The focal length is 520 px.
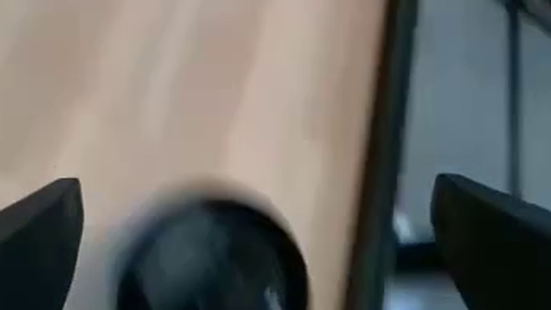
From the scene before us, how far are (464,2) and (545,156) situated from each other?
0.63 meters

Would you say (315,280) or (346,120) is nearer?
(315,280)

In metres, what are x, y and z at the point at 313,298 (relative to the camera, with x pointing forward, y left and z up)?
(0.346, -0.023, -0.092)

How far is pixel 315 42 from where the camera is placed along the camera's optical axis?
0.40 metres

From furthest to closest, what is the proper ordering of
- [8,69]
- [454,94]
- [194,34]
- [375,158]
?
[454,94] > [375,158] > [194,34] > [8,69]

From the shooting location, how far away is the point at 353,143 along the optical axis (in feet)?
1.30

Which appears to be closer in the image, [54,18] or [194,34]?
[54,18]

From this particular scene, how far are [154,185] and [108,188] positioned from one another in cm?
2.8

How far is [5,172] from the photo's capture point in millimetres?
260

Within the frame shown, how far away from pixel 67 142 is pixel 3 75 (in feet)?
0.17

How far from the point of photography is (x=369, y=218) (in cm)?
37.5

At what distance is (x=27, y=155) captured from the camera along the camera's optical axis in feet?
0.88

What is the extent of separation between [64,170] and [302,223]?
160 millimetres

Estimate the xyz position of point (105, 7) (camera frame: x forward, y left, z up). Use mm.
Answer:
(315, 108, 94)

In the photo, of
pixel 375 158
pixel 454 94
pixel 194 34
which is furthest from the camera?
pixel 454 94

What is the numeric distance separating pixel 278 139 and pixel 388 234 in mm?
100

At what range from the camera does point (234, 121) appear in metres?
0.35

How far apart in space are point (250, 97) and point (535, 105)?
196.4 centimetres

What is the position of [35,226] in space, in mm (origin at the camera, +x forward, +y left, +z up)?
(82, 40, -12)

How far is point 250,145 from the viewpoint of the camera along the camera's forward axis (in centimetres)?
34.8

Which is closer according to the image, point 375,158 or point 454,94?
point 375,158

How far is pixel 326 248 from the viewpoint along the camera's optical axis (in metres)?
0.36

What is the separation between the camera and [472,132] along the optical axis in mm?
1830
